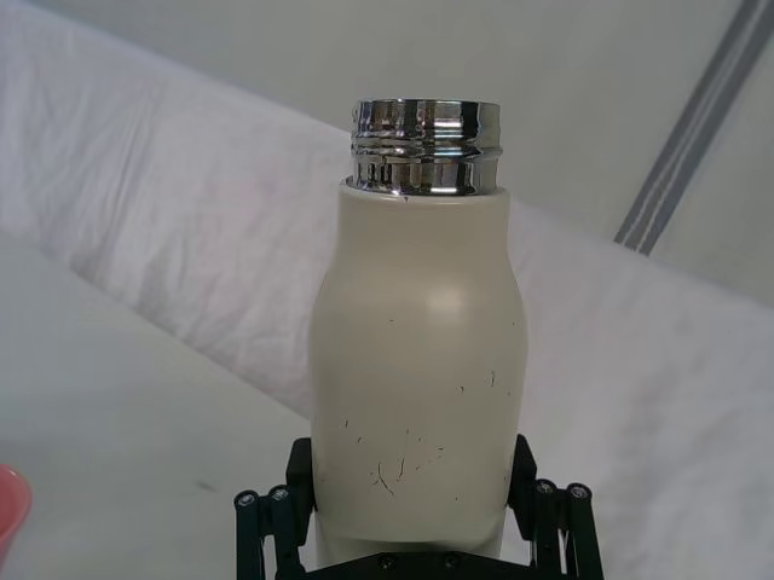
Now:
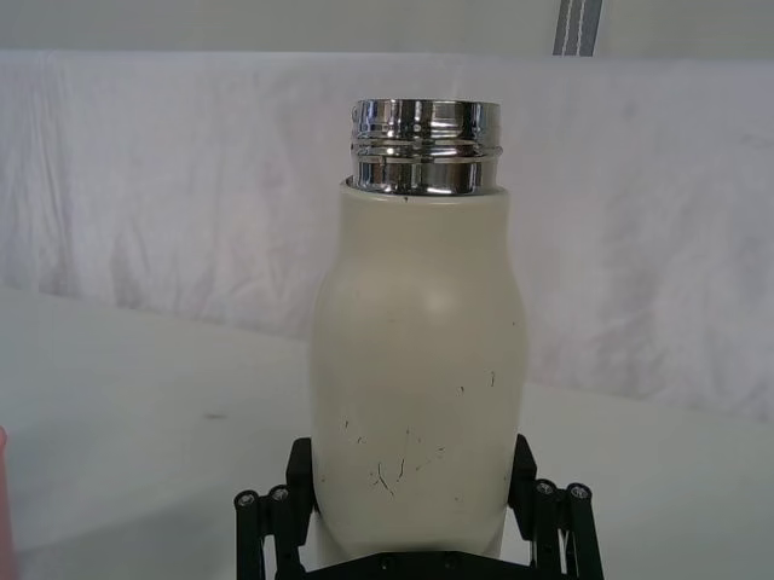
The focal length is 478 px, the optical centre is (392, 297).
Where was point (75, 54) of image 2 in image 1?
[195, 76]
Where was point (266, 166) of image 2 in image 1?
[331, 239]
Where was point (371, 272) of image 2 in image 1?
moved
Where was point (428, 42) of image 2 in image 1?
[512, 170]
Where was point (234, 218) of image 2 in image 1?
[282, 272]
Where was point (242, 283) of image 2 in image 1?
[266, 333]
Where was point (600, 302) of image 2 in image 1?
[598, 482]
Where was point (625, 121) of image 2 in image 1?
[675, 329]
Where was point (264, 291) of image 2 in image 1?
[283, 349]
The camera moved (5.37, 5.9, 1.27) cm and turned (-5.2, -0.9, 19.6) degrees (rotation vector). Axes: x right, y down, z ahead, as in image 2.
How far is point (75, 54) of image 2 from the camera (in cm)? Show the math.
In image 1: (195, 76)
Lens distortion: small
Without the rotation = (195, 76) rotated by (5.2, 0.9, -19.6) degrees = (124, 106)
Disparity in y = 106 - 54 = 52 px
Pixels from centre = 106 - 297 = -191 px
Depth = (focal length * move down - pixels from centre * move ahead) / disparity = (478 * 5.9 - (-191) * 1.27) / 52 = (2820.2 - (-242.57)) / 52 = 3062.77 / 52 = 58.9 cm
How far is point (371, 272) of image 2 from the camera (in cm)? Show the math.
In image 1: it moved, so can't triangulate
Depth ~ 12.4 cm
